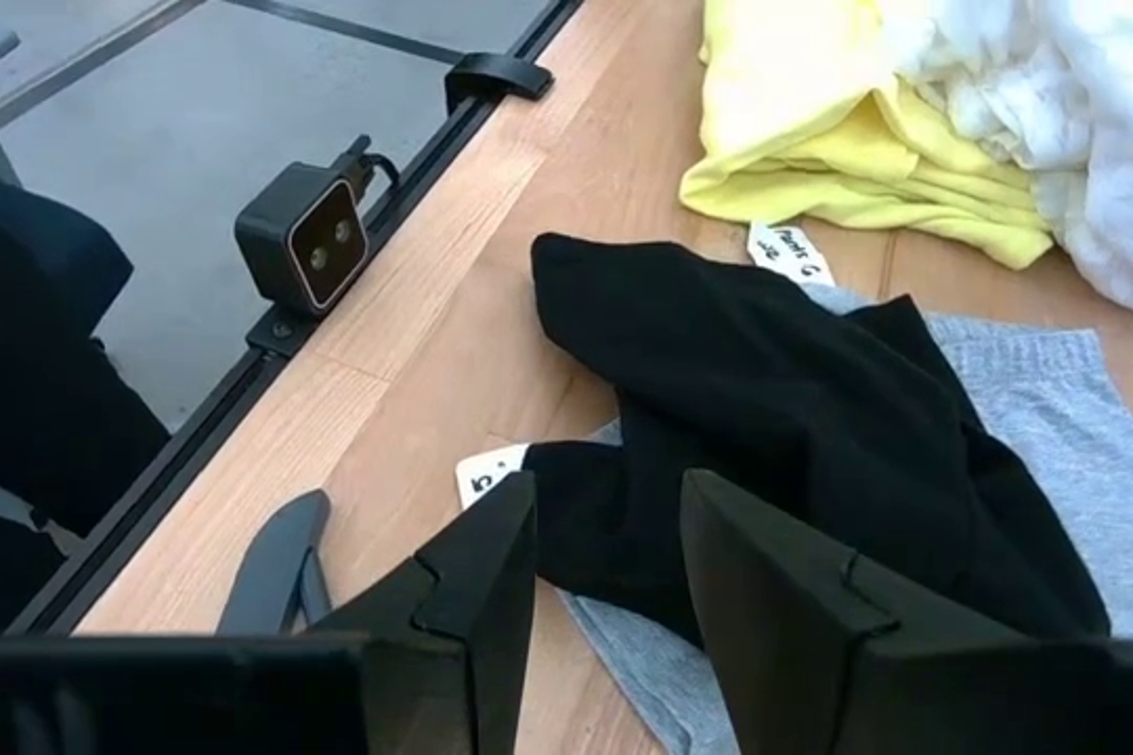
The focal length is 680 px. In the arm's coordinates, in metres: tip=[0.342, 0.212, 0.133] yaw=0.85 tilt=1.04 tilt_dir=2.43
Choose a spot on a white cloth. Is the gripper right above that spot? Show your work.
White cloth: at (1066, 80)
Going straight down, the gripper lands at: (574, 709)
Gap right in the picture ≈ 0.217 m
Gap up in the picture ≈ 0.233 m
Picture right, in the arm's axes = (cos(yaw), sin(yaw)) = (cos(0.85), sin(0.85)) = (0.660, 0.751)
Picture up, in the arm's axes = (-sin(yaw), cos(yaw)) = (-0.751, 0.660)
Move = gap right × picture right + gap up × picture up = 0.217 × (0.660, 0.751) + 0.233 × (-0.751, 0.660) = (-0.032, 0.317) m
Target = tip + move = (0.342, 0.212) + (-0.032, 0.317) = (0.310, 0.529) m
Distance to move = √((-0.032)² + 0.317²) = 0.319 m
Lined up (within 0.02 m)? 0.319 ≥ 0.02, so no
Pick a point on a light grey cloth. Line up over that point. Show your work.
Light grey cloth: at (1029, 368)
Going straight down, the gripper lands at: (574, 709)
Gap right in the picture ≈ 0.202 m
Gap up in the picture ≈ 0.137 m
Picture right, in the arm's axes = (cos(yaw), sin(yaw)) = (cos(0.85), sin(0.85)) = (0.660, 0.751)
Picture up, in the arm's axes = (-sin(yaw), cos(yaw)) = (-0.751, 0.660)
Move = gap right × picture right + gap up × picture up = 0.202 × (0.660, 0.751) + 0.137 × (-0.751, 0.660) = (0.030, 0.242) m
Target = tip + move = (0.342, 0.212) + (0.030, 0.242) = (0.372, 0.454) m
Distance to move = √(0.030² + 0.242²) = 0.244 m
Lined up before moving (within 0.02 m)? 0.244 ≥ 0.02, so no
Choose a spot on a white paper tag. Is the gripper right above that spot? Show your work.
White paper tag: at (781, 250)
Going straight down, the gripper lands at: (574, 709)
Gap right in the picture ≈ 0.107 m
Gap up in the picture ≈ 0.207 m
Picture right, in the arm's axes = (cos(yaw), sin(yaw)) = (cos(0.85), sin(0.85)) = (0.660, 0.751)
Picture up, in the arm's axes = (-sin(yaw), cos(yaw)) = (-0.751, 0.660)
Move = gap right × picture right + gap up × picture up = 0.107 × (0.660, 0.751) + 0.207 × (-0.751, 0.660) = (-0.085, 0.217) m
Target = tip + move = (0.342, 0.212) + (-0.085, 0.217) = (0.257, 0.429) m
Distance to move = √((-0.085)² + 0.217²) = 0.233 m
Lined up (within 0.02 m)? 0.233 ≥ 0.02, so no
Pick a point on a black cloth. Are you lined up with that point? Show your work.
Black cloth: at (685, 317)
Going straight down, the gripper lands at: (574, 709)
Gap right in the picture ≈ 0.045 m
Gap up in the picture ≈ 0.133 m
Picture right, in the arm's axes = (cos(yaw), sin(yaw)) = (cos(0.85), sin(0.85)) = (0.660, 0.751)
Picture up, in the arm's axes = (-sin(yaw), cos(yaw)) = (-0.751, 0.660)
Move = gap right × picture right + gap up × picture up = 0.045 × (0.660, 0.751) + 0.133 × (-0.751, 0.660) = (-0.070, 0.122) m
Target = tip + move = (0.342, 0.212) + (-0.070, 0.122) = (0.272, 0.334) m
Distance to move = √((-0.070)² + 0.122²) = 0.141 m
Lined up (within 0.02 m)? 0.141 ≥ 0.02, so no
